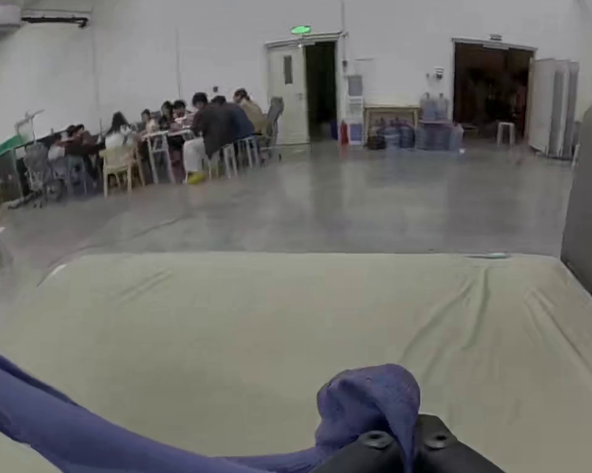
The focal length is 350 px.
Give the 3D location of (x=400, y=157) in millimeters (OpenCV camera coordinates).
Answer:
(1563, -1245, 5173)

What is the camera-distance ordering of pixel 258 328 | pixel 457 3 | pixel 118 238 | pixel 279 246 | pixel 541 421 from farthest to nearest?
1. pixel 457 3
2. pixel 118 238
3. pixel 279 246
4. pixel 258 328
5. pixel 541 421

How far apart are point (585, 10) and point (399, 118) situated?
463.3 cm

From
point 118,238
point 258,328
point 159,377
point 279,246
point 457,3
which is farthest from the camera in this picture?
point 457,3

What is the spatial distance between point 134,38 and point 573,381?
29.299 ft

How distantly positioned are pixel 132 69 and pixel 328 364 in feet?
27.717

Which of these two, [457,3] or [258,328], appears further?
[457,3]

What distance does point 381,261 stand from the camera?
1025 mm

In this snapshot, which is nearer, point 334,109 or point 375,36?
point 375,36

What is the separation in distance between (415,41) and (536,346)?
21.510 ft

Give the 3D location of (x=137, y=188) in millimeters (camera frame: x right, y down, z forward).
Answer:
(-2504, -758, 5217)

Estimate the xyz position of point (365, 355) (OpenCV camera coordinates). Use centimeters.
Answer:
(13.3, 24.0, 66.5)

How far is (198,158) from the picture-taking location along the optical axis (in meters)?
4.628

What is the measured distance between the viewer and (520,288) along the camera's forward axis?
2.549 feet

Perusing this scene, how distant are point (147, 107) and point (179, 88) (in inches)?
36.51

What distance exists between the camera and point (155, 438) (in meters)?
0.546

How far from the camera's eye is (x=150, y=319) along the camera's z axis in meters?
0.905

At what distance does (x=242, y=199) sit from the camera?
3.902 m

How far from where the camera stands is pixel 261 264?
3.654 feet

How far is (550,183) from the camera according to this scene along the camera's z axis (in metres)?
3.587

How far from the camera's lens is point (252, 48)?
636.2cm

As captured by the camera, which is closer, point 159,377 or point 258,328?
point 159,377

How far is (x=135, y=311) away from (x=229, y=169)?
14.652 ft
